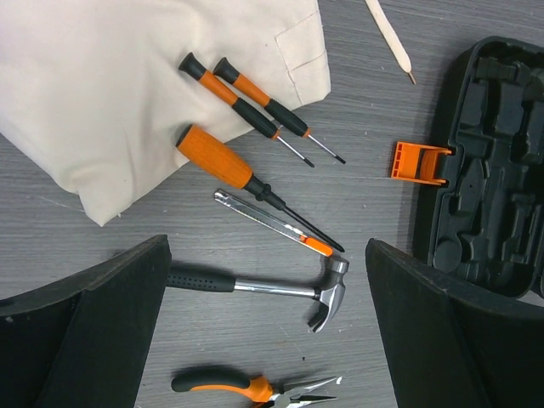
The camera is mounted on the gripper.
What's the spatial distance between the large screwdriver at column 225, row 161 and the hammer at column 255, row 287?
Answer: approximately 11.6 cm
The spot at column 380, row 274 and the large screwdriver at column 225, row 161: how much farther off is the second one?
Answer: approximately 13.7 cm
What depth does the camera see the spot at column 191, row 147 at?
Answer: approximately 25.9 cm
Can you tell if the spot at column 145, row 49 is closer to the camera than the spot at column 241, row 218? True or false?
Answer: true
